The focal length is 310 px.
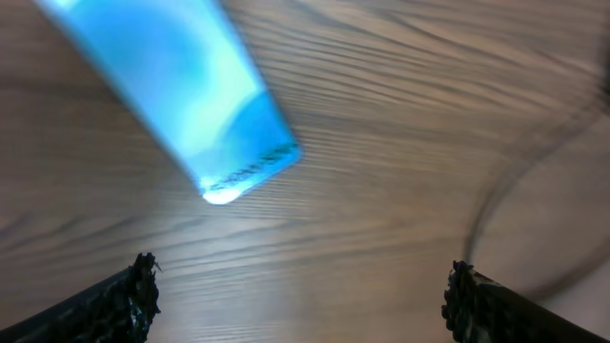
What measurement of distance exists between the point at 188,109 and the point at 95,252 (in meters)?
0.135

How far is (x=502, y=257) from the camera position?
13.97 inches

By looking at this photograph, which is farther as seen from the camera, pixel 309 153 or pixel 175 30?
pixel 309 153

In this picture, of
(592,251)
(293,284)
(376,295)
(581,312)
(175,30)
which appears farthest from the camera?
(581,312)

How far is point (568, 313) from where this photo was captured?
45.5cm

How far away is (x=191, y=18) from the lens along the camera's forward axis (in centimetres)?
17.1

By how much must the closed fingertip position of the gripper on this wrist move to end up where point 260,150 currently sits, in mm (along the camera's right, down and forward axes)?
(-30, -49, 119)

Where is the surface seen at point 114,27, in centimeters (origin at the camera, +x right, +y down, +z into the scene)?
(-10.3, -7.8, 16.5)

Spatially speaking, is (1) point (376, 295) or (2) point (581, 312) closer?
(1) point (376, 295)

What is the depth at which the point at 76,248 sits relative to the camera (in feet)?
0.733

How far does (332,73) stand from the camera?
213 millimetres

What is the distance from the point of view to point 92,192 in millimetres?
209

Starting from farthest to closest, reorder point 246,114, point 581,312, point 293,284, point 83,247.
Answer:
1. point 581,312
2. point 293,284
3. point 83,247
4. point 246,114

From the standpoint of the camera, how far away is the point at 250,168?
218mm

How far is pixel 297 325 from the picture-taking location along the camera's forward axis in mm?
318

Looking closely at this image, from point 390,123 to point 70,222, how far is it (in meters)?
0.243

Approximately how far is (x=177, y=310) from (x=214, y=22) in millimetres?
237

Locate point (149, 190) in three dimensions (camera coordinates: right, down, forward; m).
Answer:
(-0.111, 0.013, 0.217)

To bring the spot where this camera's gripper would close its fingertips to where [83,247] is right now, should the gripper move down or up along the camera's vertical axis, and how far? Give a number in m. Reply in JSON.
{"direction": "down", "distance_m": 0.021}

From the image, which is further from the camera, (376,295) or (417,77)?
(376,295)

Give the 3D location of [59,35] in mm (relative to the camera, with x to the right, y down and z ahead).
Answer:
(-134, -74, 167)

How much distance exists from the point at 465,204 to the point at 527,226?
0.338 ft

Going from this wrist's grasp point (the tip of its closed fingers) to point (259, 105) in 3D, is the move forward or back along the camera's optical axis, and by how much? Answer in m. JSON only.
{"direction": "forward", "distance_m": 0.105}

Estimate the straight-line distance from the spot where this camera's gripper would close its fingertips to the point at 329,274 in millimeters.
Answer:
213

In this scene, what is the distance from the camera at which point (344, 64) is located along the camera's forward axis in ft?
0.695

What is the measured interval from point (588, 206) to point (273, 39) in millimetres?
399

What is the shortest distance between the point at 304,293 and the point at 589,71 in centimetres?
32.3
